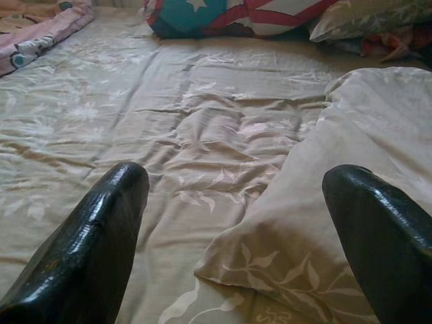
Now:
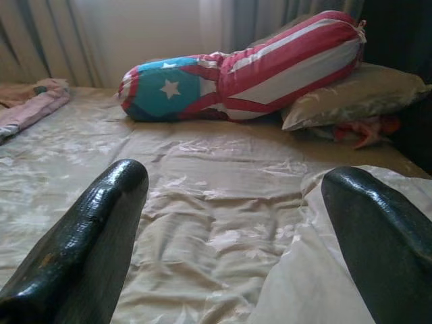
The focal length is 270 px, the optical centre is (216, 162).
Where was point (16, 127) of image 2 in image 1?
[51, 40]
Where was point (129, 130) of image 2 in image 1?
[156, 45]
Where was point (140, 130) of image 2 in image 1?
[167, 45]
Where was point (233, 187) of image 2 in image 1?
[260, 91]
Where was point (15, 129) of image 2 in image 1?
[50, 41]
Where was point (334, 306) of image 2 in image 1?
[352, 153]
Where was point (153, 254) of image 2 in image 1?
[192, 136]
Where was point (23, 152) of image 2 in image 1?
[62, 62]
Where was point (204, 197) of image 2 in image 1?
[234, 98]
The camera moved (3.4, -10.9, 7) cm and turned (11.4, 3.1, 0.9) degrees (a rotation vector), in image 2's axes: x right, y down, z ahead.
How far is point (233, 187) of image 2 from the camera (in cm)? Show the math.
In image 1: (260, 91)
Lens distortion: small
Without the rotation = (260, 91) rotated by (-11.4, -3.1, -0.9) degrees = (243, 146)
Parallax in y = 146 - 187 = -41 px
Pixels from centre = 146 - 162 = -16 px
Depth = (focal length × move down - pixels from centre × move ahead) / parallax = (270 × (-10.9) - (-16) × 7) / (-41) = (-2943 - (-112)) / (-41) = -2831 / (-41) = 69.0 cm
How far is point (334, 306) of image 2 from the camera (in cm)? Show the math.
In image 1: (352, 153)
Lens distortion: small
Without the rotation = (352, 153) rotated by (-11.4, -3.1, -0.9) degrees = (336, 205)
Parallax in y = 205 - 306 = -101 px
Pixels from centre = 205 - 162 = 43 px
Depth = (focal length × move down - pixels from centre × move ahead) / parallax = (270 × (-10.9) - 43 × 7) / (-101) = (-2943 - 301) / (-101) = -3244 / (-101) = 32.1 cm
